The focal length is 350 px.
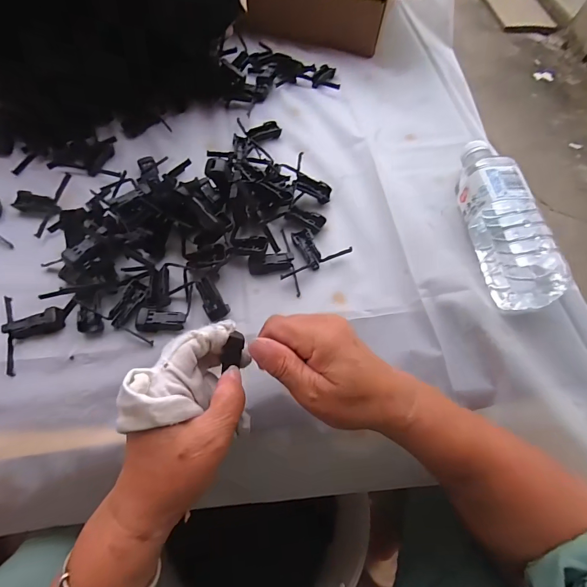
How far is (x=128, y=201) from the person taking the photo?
37.7 cm

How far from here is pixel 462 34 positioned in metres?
1.701

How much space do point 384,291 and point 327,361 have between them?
16.0 cm

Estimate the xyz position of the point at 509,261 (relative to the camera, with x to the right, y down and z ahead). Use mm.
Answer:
(211, -31, 341)

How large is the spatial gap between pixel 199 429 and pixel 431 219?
33.7 cm

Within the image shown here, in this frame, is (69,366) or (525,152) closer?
(69,366)

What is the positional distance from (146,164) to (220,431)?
0.350 m

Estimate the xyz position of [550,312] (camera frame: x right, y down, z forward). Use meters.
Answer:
(0.263, 0.020, 0.357)

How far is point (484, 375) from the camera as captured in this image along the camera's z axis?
0.324 m

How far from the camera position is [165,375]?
8.76 inches

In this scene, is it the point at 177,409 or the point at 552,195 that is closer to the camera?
the point at 177,409

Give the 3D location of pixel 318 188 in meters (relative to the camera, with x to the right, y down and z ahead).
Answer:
(0.029, -0.125, 0.418)

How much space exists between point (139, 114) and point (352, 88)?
31.1cm

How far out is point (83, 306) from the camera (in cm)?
33.4

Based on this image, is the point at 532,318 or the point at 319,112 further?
the point at 319,112

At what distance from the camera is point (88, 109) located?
1.468ft

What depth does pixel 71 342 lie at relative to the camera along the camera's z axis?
329 mm

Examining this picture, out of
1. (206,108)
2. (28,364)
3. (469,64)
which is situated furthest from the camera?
(469,64)

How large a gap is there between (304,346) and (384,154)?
1.080 feet

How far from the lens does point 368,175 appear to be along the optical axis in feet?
1.418

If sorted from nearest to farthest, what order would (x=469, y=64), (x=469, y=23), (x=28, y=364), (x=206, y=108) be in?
(x=28, y=364) → (x=206, y=108) → (x=469, y=64) → (x=469, y=23)

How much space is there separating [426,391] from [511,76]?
1879 millimetres

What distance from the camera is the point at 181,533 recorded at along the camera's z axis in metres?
0.490
